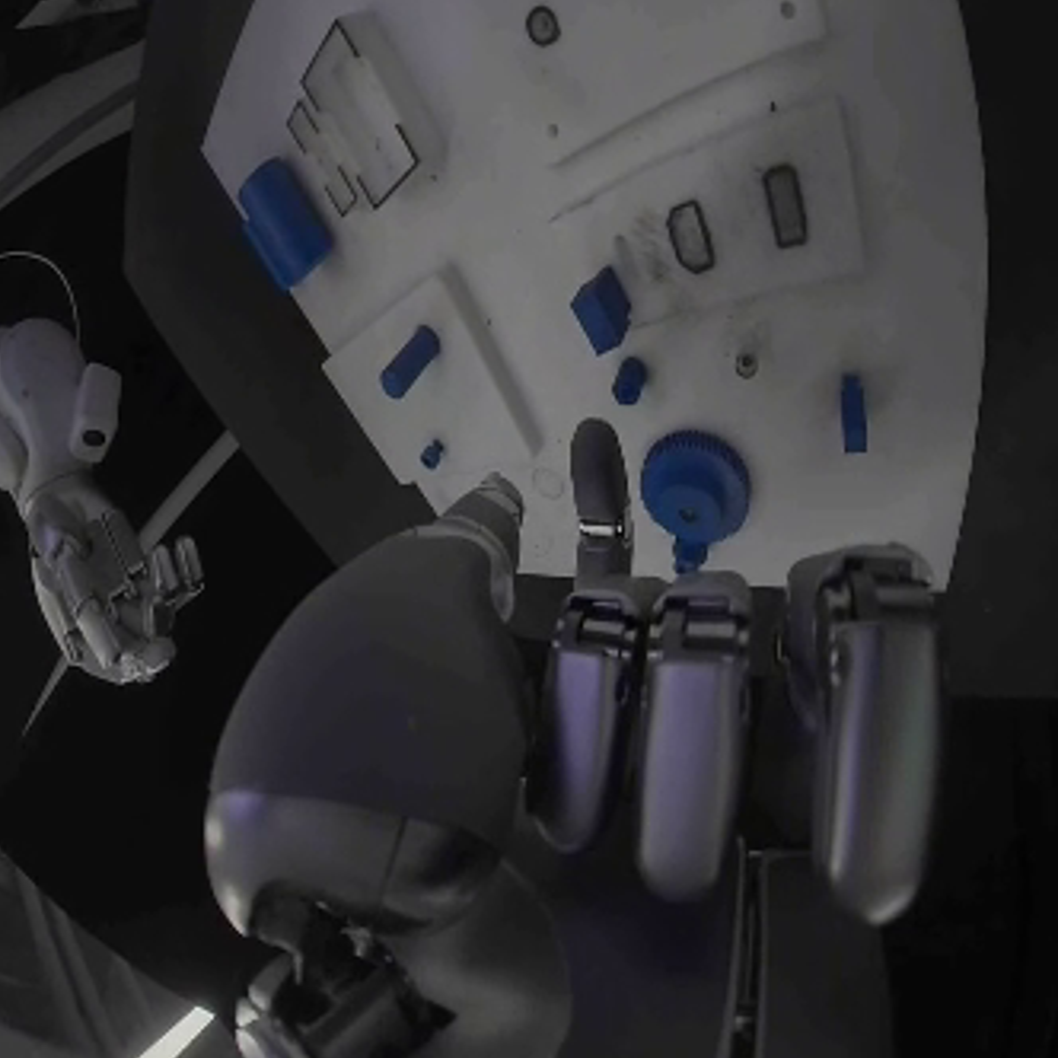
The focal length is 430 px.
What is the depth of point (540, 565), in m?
0.35
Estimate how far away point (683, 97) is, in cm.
11.6
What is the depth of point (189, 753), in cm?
91.2
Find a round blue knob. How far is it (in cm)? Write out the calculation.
Pixel: (689, 485)
Endpoints: (650, 518), (747, 470)
Apparent size = sqrt((747 - 650)**2 + (518 - 470)**2) = 108 px
Real size ~ 5.7 cm
Distance = focal length * real size / apparent size = 430 * 5.7 / 108 = 22.7 cm
